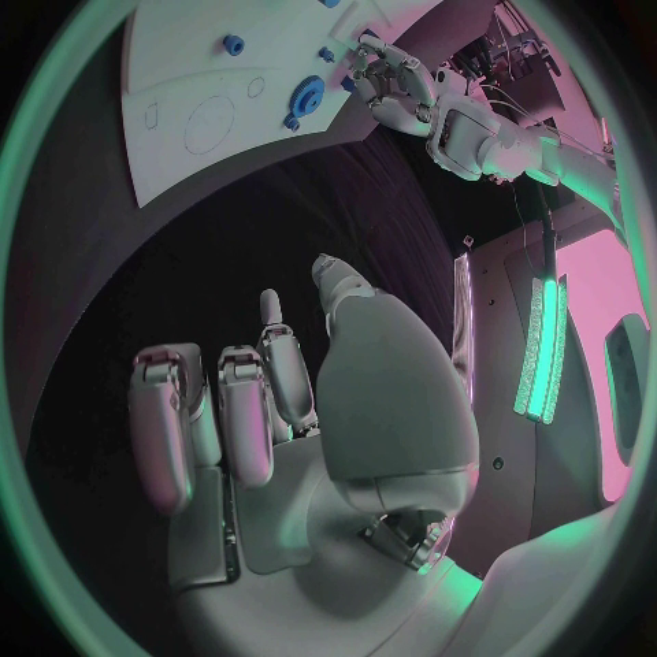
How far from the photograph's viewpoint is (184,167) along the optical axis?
5.85 inches
